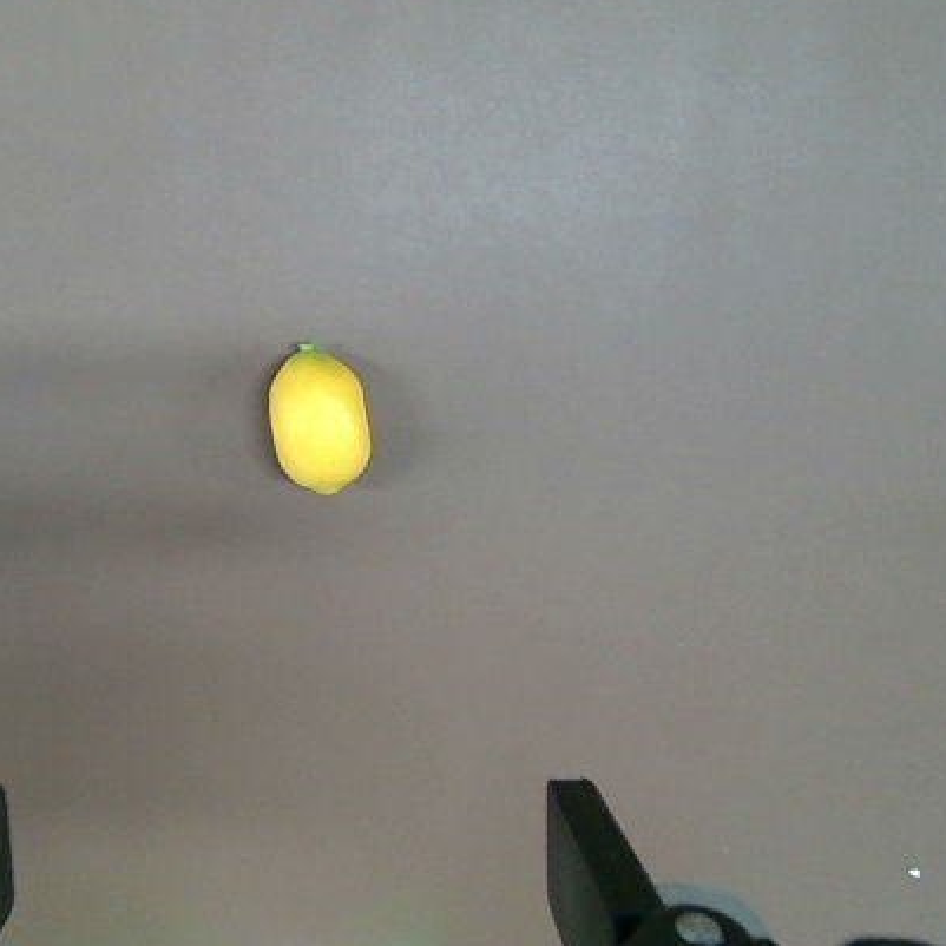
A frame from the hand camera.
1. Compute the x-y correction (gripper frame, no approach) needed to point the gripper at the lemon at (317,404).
Right: 0.1 centimeters; up: 4.9 centimeters
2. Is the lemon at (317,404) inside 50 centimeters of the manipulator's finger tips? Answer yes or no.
Yes
